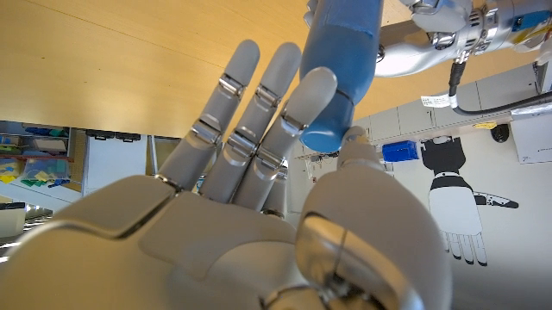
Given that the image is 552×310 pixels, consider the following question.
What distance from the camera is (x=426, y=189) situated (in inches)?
123.06

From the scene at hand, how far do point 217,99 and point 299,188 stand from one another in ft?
18.825

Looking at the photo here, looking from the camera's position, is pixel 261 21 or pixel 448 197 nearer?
pixel 261 21

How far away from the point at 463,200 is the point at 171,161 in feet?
12.929

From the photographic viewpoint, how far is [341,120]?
135 mm

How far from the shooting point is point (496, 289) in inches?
103.81

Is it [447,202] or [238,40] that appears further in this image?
[447,202]

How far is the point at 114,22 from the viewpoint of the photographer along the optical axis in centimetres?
44.9

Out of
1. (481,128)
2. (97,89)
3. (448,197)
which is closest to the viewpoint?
(97,89)

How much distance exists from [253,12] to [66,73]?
2.062 feet

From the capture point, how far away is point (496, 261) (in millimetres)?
2608

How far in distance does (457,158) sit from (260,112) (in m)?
3.797

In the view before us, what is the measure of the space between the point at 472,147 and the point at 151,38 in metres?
3.760

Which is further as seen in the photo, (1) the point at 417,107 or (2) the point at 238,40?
(1) the point at 417,107

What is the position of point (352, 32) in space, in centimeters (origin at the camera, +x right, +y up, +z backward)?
(6.0, 8.8, -14.4)

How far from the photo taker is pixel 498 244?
2580 mm

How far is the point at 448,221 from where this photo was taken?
9.659ft

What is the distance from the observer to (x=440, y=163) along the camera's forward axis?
2.944 metres

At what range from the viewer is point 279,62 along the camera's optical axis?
0.115 m

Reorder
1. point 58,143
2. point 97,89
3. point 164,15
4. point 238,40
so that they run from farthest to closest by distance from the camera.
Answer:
point 58,143
point 97,89
point 238,40
point 164,15

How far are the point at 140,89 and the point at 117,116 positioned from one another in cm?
33.6

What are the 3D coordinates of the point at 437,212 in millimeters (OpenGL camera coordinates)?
(2619, -773, -3041)

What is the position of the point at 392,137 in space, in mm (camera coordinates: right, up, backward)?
(1861, 323, -2988)
